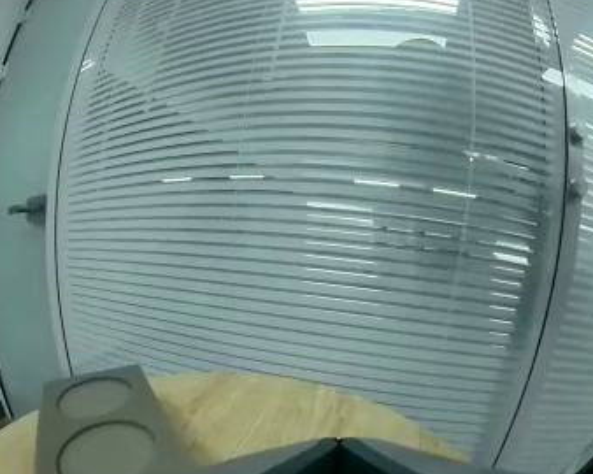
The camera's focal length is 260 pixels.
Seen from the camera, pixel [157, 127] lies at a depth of 52.2 cm.
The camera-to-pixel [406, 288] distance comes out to 38.6 cm.
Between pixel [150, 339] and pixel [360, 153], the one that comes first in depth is pixel [360, 153].
